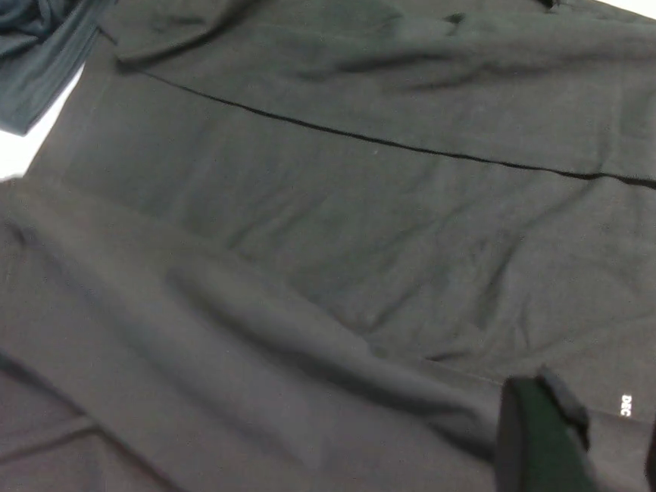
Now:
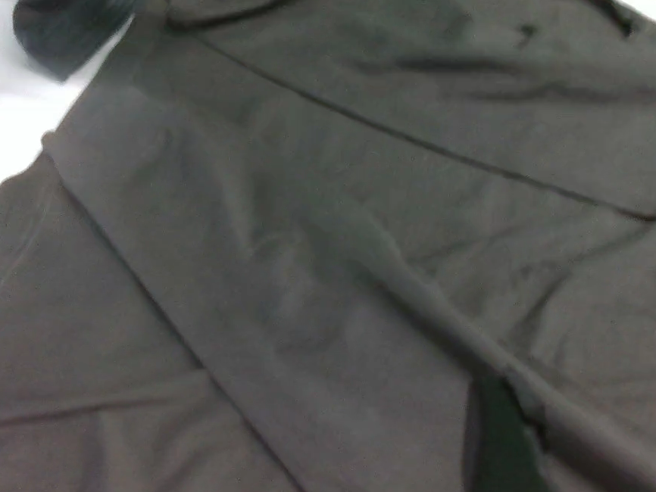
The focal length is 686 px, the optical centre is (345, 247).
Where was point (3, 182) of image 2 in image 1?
out of view
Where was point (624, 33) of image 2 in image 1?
[547, 7]
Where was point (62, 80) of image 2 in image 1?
[24, 131]
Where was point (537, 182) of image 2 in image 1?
[483, 159]
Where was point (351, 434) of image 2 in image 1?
[334, 419]
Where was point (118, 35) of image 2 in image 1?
[73, 81]
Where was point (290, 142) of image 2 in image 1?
[246, 157]
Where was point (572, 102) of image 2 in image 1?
[506, 80]
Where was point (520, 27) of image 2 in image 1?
[448, 17]
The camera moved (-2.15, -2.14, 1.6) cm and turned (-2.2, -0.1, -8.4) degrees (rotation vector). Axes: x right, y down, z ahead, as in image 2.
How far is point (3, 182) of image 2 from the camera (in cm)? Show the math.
In image 1: out of view, so can't triangulate
Depth by eye: about 49.4 cm
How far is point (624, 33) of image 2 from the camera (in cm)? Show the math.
In image 1: (547, 7)
Lens distortion: small
Without the rotation = (547, 7) rotated by (2.2, 0.1, 8.4) degrees = (586, 10)
Parallax in x = 586 - 624 = -38 px
Pixels from centre = 586 - 345 = 241 px
Depth = (focal length * move right - pixels from centre * move ahead) / parallax = (686 * (-2.15) - 241 * 1.6) / (-38) = (-1474.9 - 385.6) / (-38) = -1860.5 / (-38) = 49.0 cm
